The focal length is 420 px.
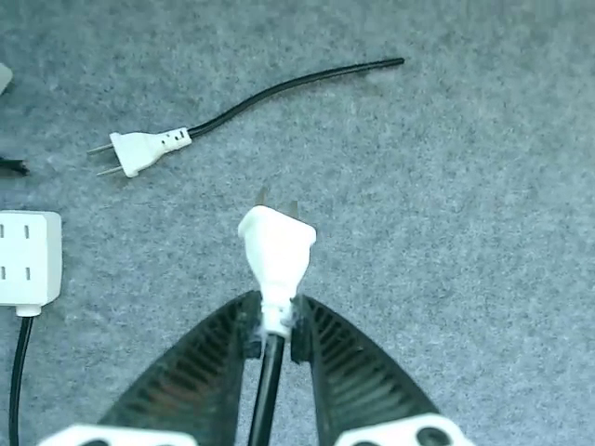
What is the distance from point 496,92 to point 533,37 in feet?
0.12

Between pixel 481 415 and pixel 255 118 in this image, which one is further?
pixel 481 415

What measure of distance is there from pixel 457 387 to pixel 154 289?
0.20 meters

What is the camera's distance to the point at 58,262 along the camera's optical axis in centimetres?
22.4

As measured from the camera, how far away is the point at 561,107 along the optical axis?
0.839 feet

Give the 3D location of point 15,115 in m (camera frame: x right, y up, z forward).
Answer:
(-0.151, 0.056, 0.217)

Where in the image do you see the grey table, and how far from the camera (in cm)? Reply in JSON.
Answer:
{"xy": [483, 186], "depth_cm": 25.7}

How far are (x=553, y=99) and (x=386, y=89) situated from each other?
0.10 metres

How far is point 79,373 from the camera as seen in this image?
0.790ft

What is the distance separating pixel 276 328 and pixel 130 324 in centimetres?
15.3

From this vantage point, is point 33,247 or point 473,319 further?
point 473,319

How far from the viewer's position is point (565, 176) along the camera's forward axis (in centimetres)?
26.3

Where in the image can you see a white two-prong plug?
(276, 245)

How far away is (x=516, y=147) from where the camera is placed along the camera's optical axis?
256mm

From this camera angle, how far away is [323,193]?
0.24 m

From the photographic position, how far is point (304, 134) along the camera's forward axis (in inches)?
9.36

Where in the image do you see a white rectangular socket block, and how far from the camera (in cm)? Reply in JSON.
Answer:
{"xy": [29, 255], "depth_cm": 21.0}

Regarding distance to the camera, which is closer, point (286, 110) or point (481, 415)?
point (286, 110)

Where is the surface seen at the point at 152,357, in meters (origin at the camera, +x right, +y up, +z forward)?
(-0.090, -0.078, 0.245)

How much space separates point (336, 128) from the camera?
0.24 metres
